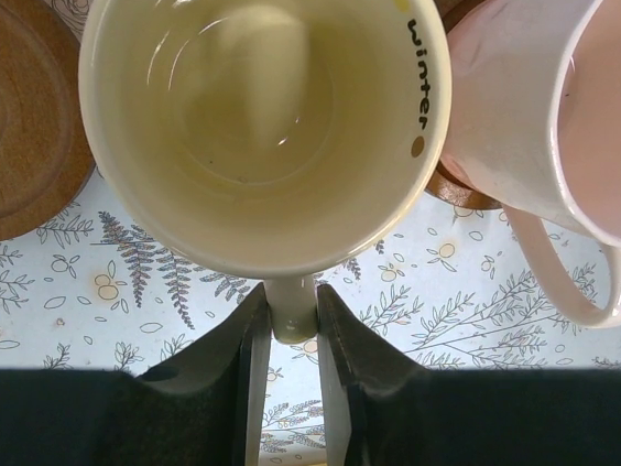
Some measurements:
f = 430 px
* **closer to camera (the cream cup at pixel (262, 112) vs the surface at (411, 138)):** The surface at (411, 138).
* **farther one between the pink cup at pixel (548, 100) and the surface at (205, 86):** The surface at (205, 86).
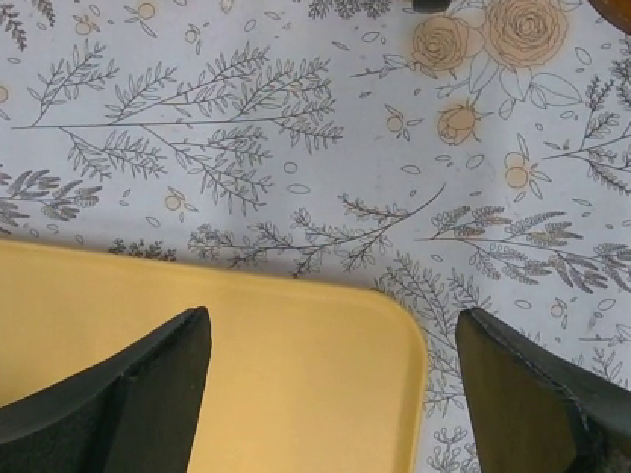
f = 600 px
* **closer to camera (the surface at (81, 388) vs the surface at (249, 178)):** The surface at (81, 388).
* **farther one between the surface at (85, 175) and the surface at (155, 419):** The surface at (85, 175).
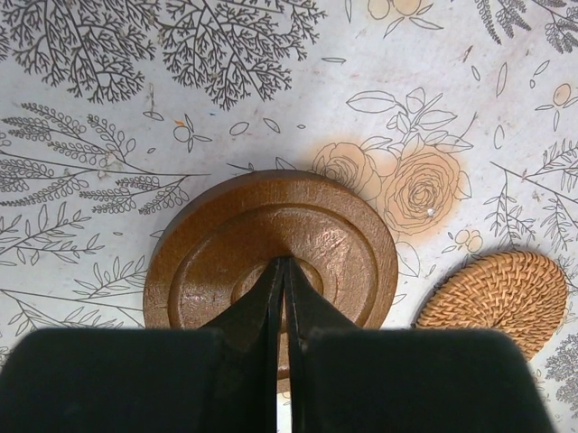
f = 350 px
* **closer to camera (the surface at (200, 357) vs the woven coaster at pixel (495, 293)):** The surface at (200, 357).
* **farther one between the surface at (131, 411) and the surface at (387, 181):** The surface at (387, 181).
